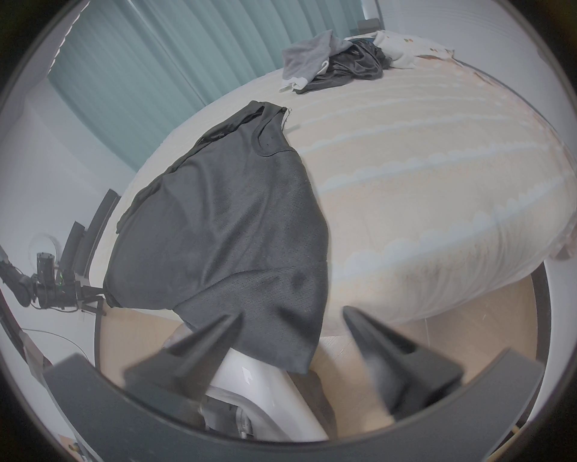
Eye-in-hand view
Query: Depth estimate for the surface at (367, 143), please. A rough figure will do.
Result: About 154 millimeters.
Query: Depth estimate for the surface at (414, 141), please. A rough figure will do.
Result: About 132 millimeters.
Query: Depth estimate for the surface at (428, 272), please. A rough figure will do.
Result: About 86 millimeters.
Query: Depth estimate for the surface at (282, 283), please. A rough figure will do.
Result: About 113 millimeters.
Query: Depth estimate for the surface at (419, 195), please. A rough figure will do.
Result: About 107 millimeters.
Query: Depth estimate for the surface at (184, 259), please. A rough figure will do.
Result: About 162 millimeters.
